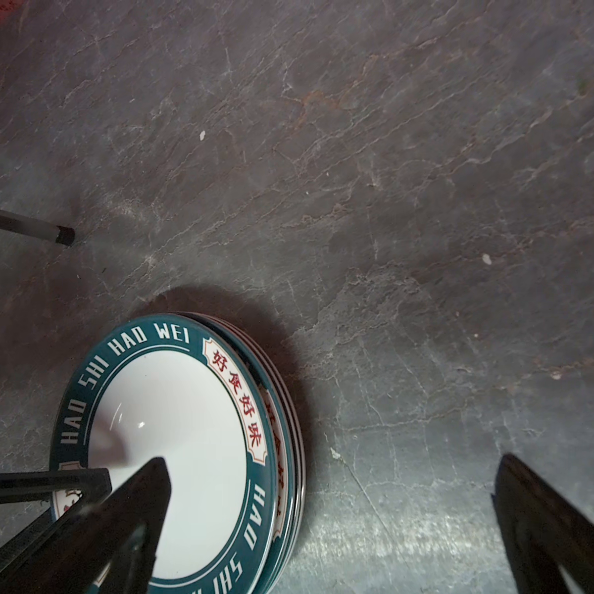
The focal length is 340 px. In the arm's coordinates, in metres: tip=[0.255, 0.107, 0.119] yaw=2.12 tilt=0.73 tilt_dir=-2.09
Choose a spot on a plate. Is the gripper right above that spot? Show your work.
Plate: at (160, 394)
Spot straight below the gripper: (399, 410)
Error right in the image ≈ -0.157 m
Error up in the image ≈ 0.004 m
Image right, in the arm's axes = (cos(yaw), sin(yaw)) = (cos(2.12), sin(2.12)) = (-0.522, 0.853)
Image up, in the arm's axes = (-sin(yaw), cos(yaw)) = (-0.853, -0.522)
Move = error right × image right + error up × image up = -0.157 × (-0.522, 0.853) + 0.004 × (-0.853, -0.522) = (0.079, -0.136) m
Target = tip + move = (0.255, 0.107) + (0.079, -0.136) = (0.334, -0.029) m
Length of the move = √(0.079² + (-0.136)²) = 0.157 m
Lined up (within 0.02 m)? 0.157 ≥ 0.02, so no
